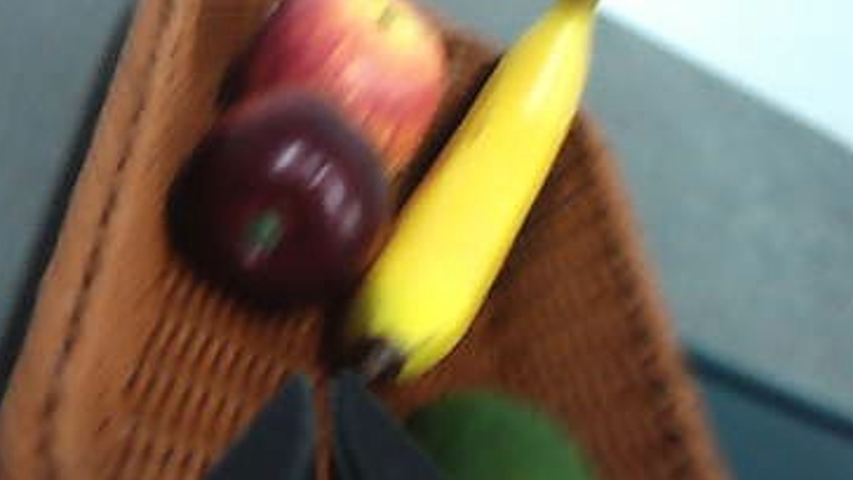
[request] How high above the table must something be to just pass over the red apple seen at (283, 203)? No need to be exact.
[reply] Approximately 7 cm.
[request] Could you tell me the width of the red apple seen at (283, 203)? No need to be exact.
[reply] Approximately 6 cm.
